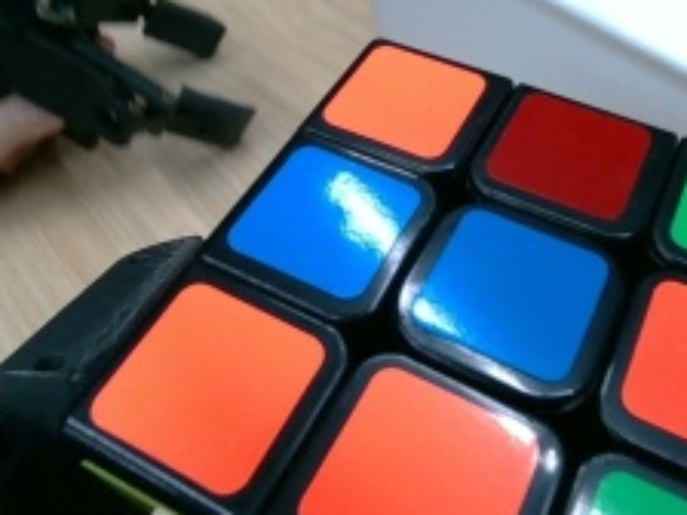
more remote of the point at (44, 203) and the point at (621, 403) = point at (44, 203)
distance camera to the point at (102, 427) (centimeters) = 6.6
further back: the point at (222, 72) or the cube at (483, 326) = point at (222, 72)
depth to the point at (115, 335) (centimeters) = 7.2
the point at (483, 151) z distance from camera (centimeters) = 8.0
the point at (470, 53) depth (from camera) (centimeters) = 18.2
